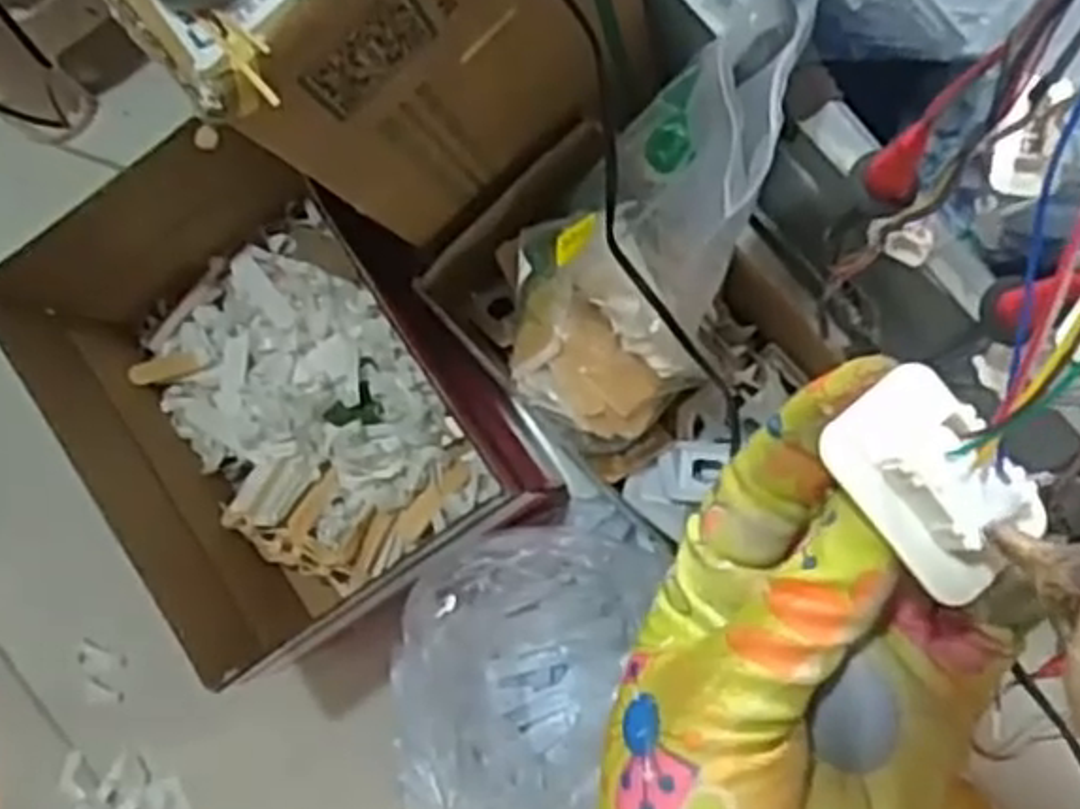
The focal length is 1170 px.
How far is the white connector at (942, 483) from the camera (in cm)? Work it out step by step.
Edges: (841, 410), (992, 586)
True size ≈ 4.3 cm
Apparent size = √((992 − 841)² + (586 − 410)²) = 232 px
Depth = focal length × true size / apparent size = 1170 × 4.3 / 232 = 21.7 cm
